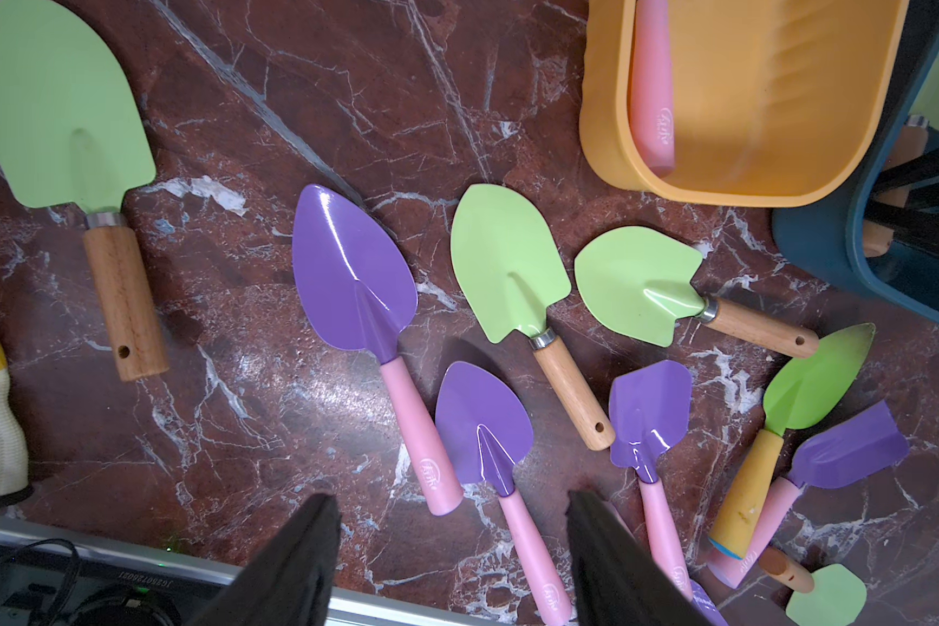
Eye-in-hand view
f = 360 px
Best lateral move for the gripper to clear the yellow tub located at column 783, row 51: left.
In the image, the sideways direction away from the purple shovel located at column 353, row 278 for the gripper is right.
The answer for where the yellow tub located at column 783, row 51 is vertically in the image relative to the purple shovel is up.
